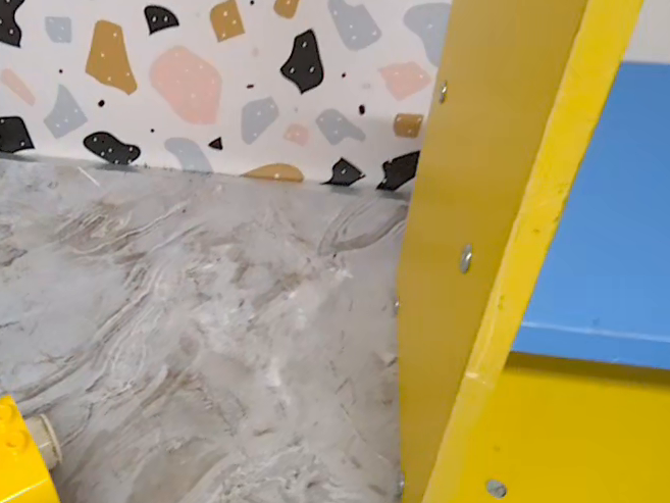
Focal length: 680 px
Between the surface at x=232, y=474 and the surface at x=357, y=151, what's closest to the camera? the surface at x=232, y=474
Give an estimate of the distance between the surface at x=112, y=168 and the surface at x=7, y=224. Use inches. approximately 4.0 in
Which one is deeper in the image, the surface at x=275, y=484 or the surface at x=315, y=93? the surface at x=315, y=93
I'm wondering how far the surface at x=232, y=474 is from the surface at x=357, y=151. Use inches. approximately 11.5 in
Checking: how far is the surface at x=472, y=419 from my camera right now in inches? approximately 10.3 in
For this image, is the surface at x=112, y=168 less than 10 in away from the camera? no
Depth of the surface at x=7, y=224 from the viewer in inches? approximately 18.9 in
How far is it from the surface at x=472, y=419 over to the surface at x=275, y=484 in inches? approximately 4.8 in
